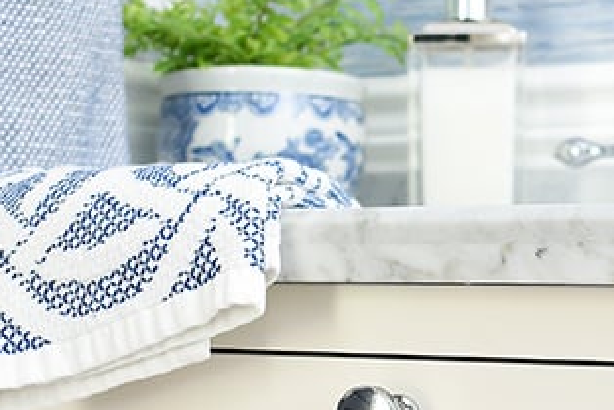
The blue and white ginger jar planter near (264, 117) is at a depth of 6 ft.
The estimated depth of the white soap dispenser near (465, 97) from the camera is 6 ft.
